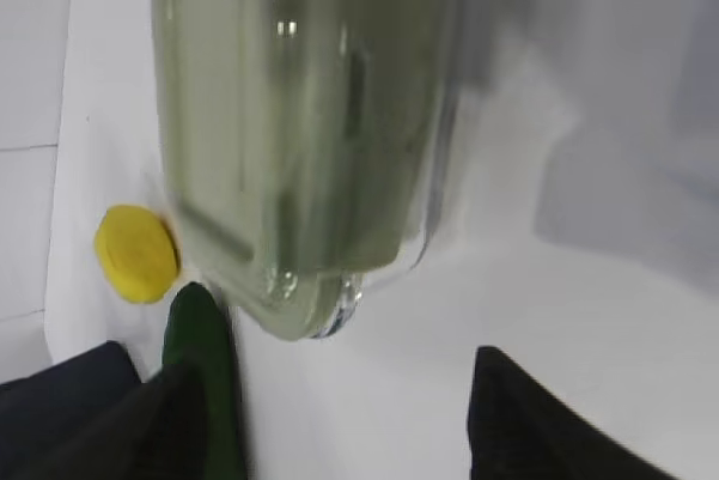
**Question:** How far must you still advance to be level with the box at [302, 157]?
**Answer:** 0.035 m.

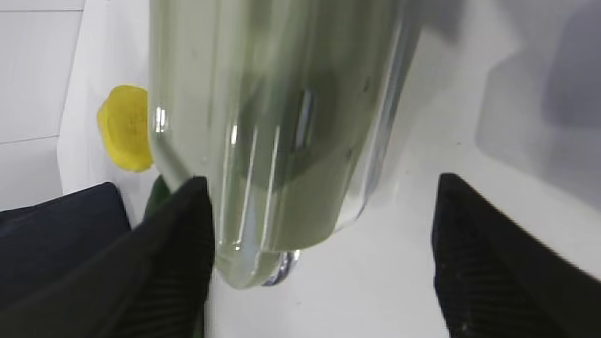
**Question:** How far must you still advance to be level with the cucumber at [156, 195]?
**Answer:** 0.171 m.

